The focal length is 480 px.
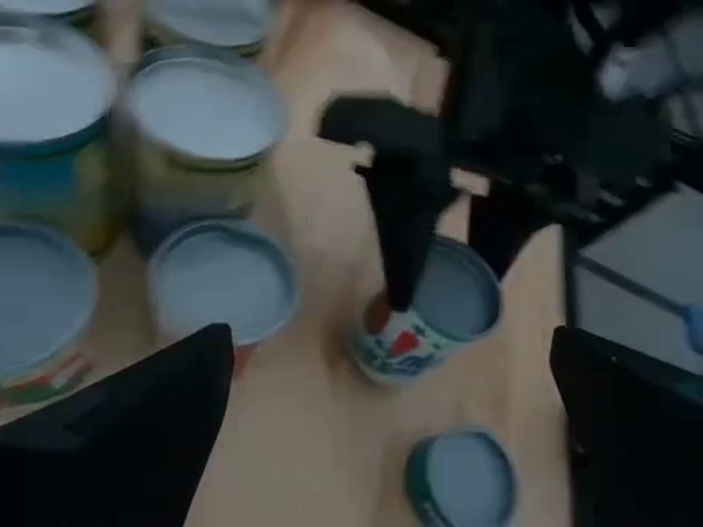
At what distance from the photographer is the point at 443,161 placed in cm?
21.9

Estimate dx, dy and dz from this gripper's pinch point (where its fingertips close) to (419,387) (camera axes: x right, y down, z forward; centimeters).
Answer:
(3.7, 6.8, 22.8)

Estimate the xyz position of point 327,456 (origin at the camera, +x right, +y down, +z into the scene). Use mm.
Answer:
(-12, 99, 243)

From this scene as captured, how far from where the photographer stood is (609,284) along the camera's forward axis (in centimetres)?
184.6

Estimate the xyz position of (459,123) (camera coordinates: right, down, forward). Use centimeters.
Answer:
(5.2, -6.7, 22.8)

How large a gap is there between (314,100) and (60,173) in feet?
0.979

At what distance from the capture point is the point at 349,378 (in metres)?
0.320

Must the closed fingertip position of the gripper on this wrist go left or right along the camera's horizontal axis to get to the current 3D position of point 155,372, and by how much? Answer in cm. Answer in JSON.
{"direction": "left", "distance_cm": 4.3}

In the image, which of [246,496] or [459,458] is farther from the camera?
[459,458]

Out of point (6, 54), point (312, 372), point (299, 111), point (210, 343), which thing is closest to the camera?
point (210, 343)

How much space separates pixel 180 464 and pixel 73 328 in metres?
0.125

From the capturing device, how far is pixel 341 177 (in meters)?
0.409

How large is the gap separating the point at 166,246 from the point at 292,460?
0.394ft

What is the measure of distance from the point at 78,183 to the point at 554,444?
357 mm

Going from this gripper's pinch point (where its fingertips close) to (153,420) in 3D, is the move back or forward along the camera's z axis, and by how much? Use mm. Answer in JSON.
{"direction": "back", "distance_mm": 39}

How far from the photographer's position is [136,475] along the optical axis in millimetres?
67

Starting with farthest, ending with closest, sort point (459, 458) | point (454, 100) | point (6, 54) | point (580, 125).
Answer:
point (459, 458) > point (454, 100) > point (580, 125) > point (6, 54)

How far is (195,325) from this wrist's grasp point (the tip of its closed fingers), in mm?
117

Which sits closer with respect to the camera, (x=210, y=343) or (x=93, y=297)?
(x=210, y=343)

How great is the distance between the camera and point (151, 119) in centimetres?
18.9

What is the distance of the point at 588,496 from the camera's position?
0.340m

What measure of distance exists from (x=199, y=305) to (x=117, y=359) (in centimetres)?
5.8

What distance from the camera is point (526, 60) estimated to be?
218 mm

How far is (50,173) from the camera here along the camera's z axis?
17.9 cm

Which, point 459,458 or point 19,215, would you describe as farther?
point 459,458

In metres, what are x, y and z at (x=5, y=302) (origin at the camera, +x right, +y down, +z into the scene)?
(-0.130, 0.015, 0.178)

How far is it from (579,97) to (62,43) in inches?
8.62
